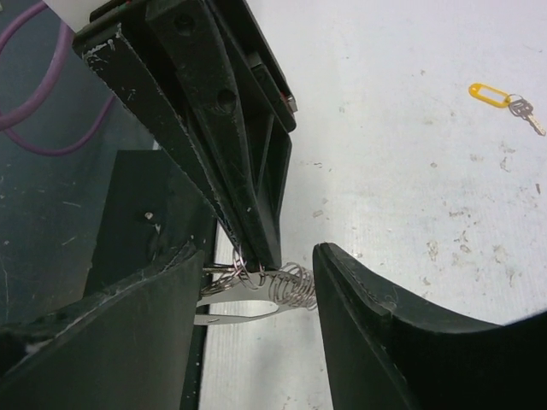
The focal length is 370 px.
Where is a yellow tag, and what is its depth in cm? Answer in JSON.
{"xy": [488, 94], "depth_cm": 45.1}
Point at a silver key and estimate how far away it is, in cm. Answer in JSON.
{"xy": [520, 107], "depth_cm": 44.0}
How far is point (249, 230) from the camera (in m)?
0.17
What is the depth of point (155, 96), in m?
0.15
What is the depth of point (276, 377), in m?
0.34
